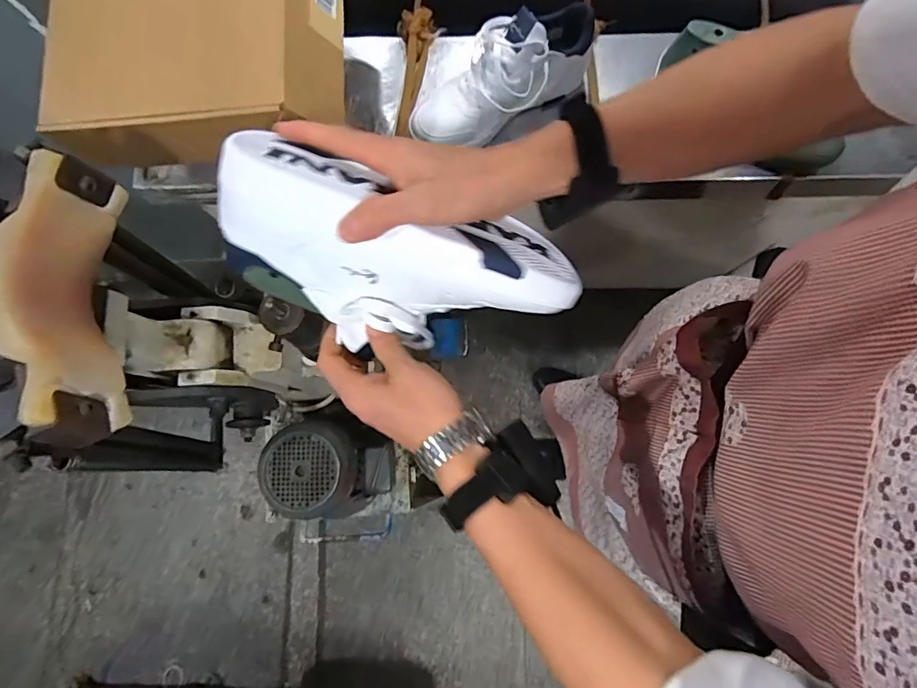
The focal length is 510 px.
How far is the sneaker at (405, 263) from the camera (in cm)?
41.0
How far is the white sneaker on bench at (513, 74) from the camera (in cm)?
64.8
